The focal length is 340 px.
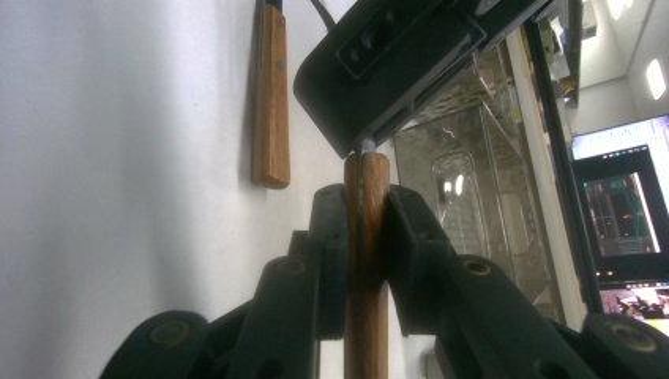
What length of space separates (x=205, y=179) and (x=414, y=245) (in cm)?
9.4

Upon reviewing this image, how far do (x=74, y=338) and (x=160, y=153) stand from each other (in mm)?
60

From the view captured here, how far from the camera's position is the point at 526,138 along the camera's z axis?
152.5cm

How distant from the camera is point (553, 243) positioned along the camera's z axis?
1382mm

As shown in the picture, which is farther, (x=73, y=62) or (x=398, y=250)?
(x=73, y=62)

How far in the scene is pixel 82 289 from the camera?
0.306 feet

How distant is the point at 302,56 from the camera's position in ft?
0.677

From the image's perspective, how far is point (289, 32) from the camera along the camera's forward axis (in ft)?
0.654

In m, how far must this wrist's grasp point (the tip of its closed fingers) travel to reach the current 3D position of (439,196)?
0.163

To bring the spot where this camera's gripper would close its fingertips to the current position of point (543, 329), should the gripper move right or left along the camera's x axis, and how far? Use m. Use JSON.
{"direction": "right", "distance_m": 0.022}

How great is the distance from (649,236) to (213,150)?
6.750ft

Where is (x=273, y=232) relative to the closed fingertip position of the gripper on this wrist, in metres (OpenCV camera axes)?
(-0.036, 0.013, 0.045)

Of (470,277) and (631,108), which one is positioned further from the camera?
(631,108)

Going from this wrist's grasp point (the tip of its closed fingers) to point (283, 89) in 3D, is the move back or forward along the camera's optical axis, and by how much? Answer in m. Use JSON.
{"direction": "forward", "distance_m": 0.055}

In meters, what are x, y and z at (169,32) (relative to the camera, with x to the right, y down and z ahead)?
(-0.064, -0.061, 0.133)

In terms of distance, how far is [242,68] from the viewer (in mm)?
162

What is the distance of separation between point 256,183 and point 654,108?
13.674 ft

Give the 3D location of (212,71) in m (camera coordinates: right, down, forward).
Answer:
(-0.052, -0.050, 0.146)

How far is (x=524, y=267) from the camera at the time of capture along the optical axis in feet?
1.451

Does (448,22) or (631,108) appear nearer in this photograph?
(448,22)

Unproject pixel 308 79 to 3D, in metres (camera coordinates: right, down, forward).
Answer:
(-0.006, -0.026, 0.083)

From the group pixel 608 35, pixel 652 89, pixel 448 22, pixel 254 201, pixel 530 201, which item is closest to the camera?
pixel 448 22

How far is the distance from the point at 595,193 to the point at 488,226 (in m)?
1.871

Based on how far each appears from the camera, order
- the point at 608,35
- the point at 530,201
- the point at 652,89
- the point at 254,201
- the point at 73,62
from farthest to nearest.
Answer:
the point at 608,35
the point at 652,89
the point at 530,201
the point at 254,201
the point at 73,62

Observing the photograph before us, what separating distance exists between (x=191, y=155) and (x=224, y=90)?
3.7 centimetres

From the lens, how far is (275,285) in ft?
0.200

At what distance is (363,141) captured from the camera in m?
0.079
